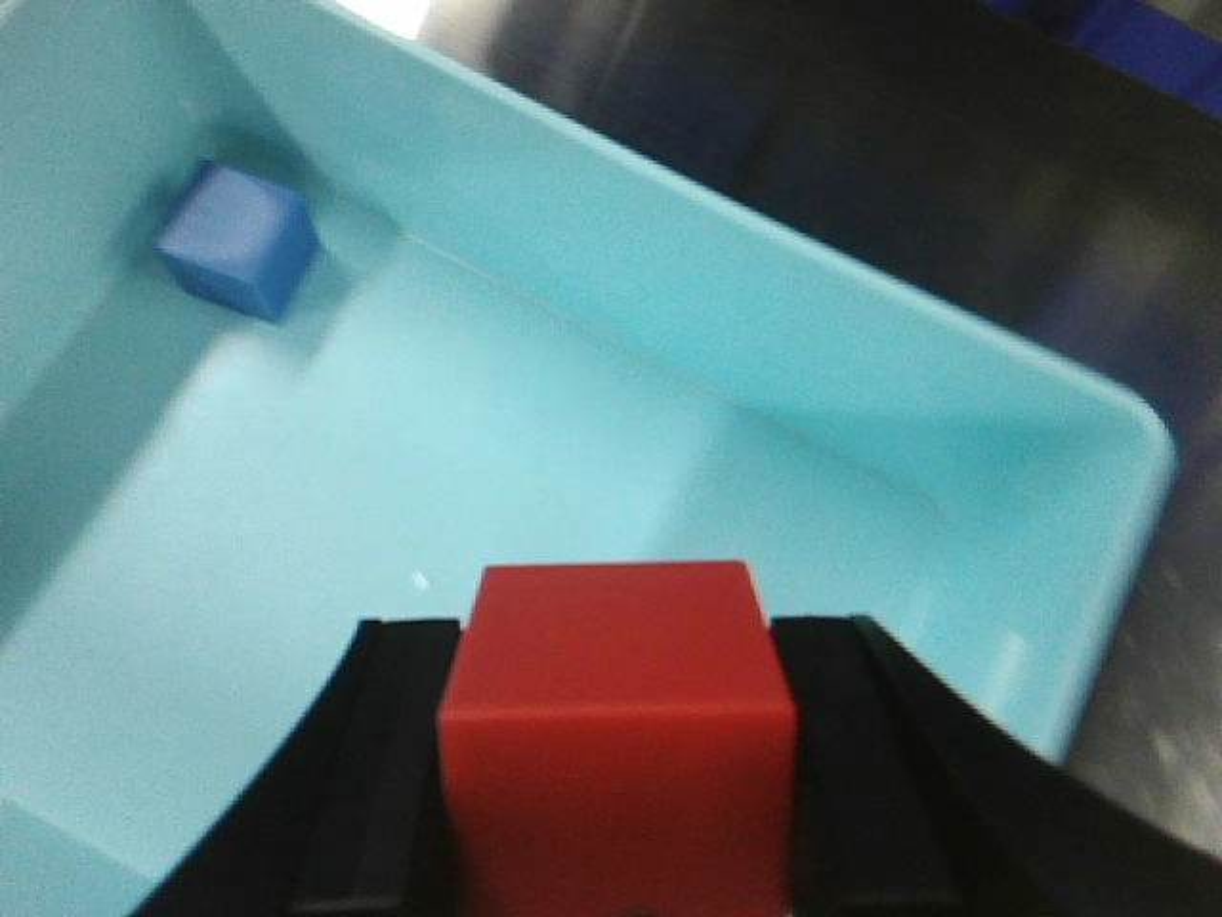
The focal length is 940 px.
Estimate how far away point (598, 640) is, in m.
0.101
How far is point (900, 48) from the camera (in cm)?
40.8
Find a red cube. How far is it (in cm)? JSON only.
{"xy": [617, 721], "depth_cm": 8.9}
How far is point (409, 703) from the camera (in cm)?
9.6
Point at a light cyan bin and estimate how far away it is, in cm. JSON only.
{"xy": [545, 352], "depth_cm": 34.0}
